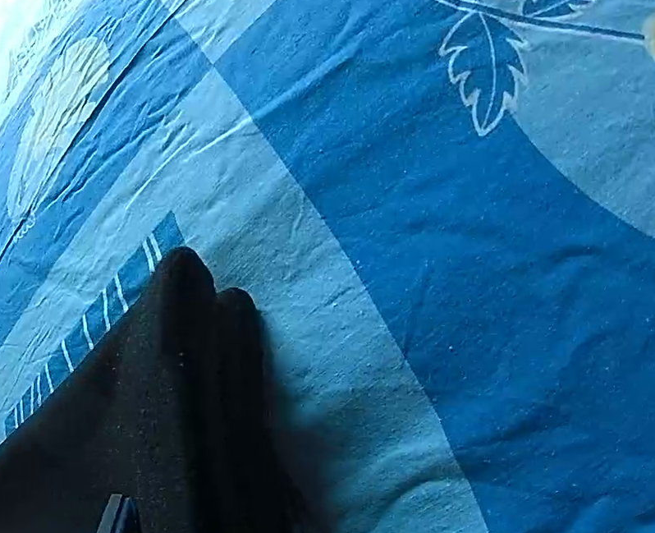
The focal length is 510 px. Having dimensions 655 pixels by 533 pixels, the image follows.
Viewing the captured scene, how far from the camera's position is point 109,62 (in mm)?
237

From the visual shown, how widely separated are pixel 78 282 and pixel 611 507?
7.51 inches

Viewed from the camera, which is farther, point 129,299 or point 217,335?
point 129,299

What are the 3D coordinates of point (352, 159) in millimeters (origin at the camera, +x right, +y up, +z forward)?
(7, 27, 125)

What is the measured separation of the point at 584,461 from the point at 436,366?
0.115ft

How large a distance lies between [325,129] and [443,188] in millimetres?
40

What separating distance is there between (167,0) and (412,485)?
0.239m

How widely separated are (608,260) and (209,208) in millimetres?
110

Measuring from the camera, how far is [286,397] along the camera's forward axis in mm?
114

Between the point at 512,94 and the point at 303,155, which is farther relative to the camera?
the point at 303,155

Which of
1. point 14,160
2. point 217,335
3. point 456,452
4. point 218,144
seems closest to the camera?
point 456,452

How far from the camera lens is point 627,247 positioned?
8.3 cm

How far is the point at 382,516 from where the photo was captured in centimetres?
9.2

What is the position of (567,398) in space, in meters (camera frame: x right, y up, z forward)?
(0.044, -0.021, 0.081)

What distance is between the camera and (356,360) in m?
0.107

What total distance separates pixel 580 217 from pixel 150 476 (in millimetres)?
106

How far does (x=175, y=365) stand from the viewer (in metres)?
0.107

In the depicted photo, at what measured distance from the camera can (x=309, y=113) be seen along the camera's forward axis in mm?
137

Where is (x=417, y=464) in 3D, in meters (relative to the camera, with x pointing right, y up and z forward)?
(0.019, -0.037, 0.092)

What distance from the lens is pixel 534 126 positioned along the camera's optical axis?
0.100 m

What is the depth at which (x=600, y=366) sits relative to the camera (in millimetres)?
80

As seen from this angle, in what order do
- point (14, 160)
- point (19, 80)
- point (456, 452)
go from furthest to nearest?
point (19, 80), point (14, 160), point (456, 452)
